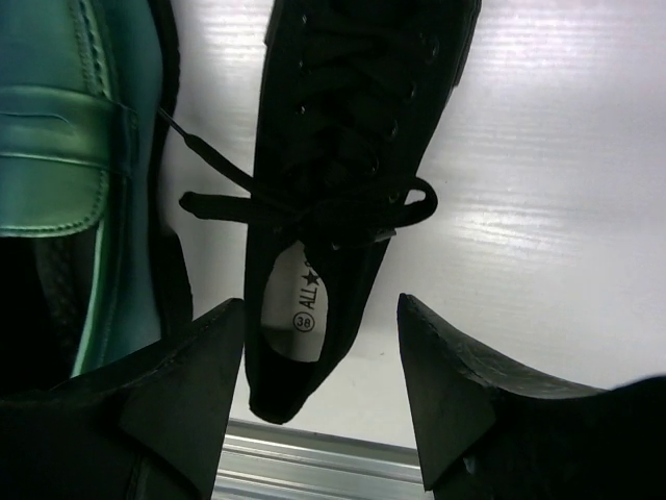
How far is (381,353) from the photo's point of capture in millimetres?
266

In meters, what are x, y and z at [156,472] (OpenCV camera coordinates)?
(-0.033, 0.041, 0.076)

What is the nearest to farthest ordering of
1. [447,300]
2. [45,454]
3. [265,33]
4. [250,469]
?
[45,454] < [265,33] < [447,300] < [250,469]

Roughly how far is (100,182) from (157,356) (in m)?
0.109

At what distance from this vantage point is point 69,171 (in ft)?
0.532

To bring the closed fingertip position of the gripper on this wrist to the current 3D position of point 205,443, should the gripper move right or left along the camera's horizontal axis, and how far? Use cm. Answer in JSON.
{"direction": "left", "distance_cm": 2.8}

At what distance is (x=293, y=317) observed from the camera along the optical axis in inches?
9.43

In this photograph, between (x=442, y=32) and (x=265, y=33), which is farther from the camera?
(x=265, y=33)

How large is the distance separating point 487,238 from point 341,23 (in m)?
0.134

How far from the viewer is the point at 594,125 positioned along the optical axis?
0.651 ft

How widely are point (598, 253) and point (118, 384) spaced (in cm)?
23.6

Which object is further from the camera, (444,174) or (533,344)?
(533,344)

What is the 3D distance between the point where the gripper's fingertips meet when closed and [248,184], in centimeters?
5.4

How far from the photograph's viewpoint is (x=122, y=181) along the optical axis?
179mm

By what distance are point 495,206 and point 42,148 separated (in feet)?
0.692

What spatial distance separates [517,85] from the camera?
197 millimetres

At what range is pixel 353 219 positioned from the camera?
154 millimetres

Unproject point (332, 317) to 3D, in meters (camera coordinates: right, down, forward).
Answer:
(-0.001, 0.029, 0.186)

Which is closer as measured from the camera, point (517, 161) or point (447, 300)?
point (517, 161)

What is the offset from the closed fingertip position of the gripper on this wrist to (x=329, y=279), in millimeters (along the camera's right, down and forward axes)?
(3, -8, 26)

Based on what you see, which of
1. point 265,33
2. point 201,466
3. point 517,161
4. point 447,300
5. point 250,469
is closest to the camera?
point 201,466

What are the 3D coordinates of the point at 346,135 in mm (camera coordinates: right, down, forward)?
(4, -45, 157)

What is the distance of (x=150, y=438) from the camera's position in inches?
2.88

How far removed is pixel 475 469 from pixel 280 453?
275 millimetres

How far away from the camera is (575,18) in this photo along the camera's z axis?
0.601ft

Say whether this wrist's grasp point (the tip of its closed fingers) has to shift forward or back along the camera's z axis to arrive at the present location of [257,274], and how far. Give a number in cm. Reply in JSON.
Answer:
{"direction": "forward", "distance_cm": 5.0}

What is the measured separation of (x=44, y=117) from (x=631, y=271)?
0.291 meters
